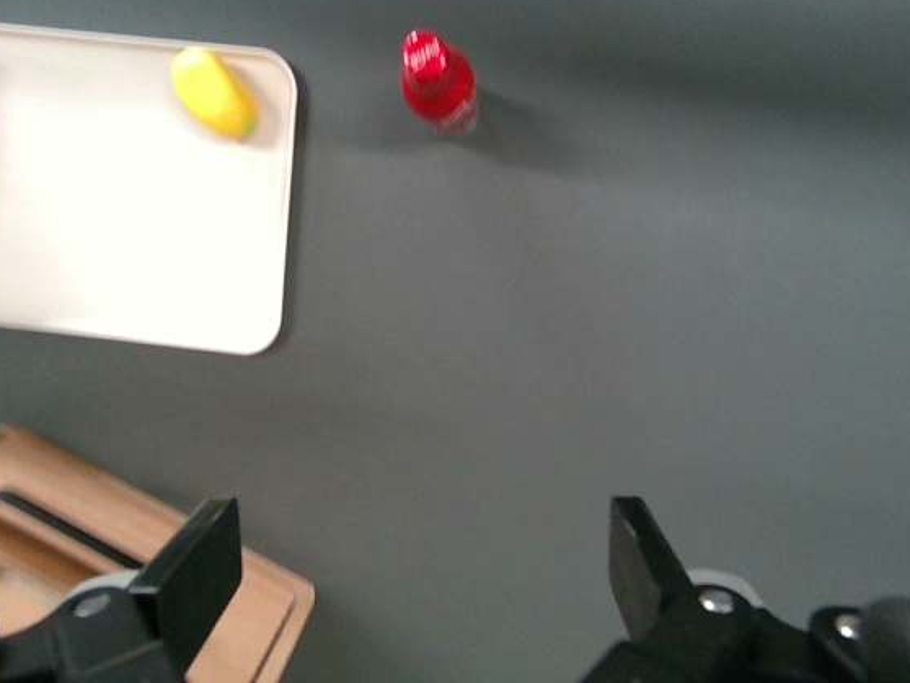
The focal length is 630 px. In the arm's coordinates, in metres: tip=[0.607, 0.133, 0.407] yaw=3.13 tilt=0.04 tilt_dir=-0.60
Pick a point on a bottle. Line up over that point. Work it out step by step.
Bottle: pixel (437, 80)
Going straight down, the gripper lands at: (464, 302)
Offset right in the picture ~ -0.008 m
Offset up in the picture ~ 0.157 m
Picture right, in the arm's axes = (cos(yaw), sin(yaw)) = (cos(3.13), sin(3.13)) = (-1.000, 0.012)
Picture up, in the arm's axes = (-sin(yaw), cos(yaw)) = (-0.012, -1.000)
Move = offset right * picture right + offset up * picture up = -0.008 * (-1.000, 0.012) + 0.157 * (-0.012, -1.000) = (0.006, -0.157) m
New position = tip + move = (0.607, 0.133) + (0.006, -0.157) = (0.613, -0.024) m
Distance to move = sqrt(0.006**2 + (-0.157)**2) = 0.157 m
Lined up before the move (within 0.02 m)? 0.157 >= 0.02, so no
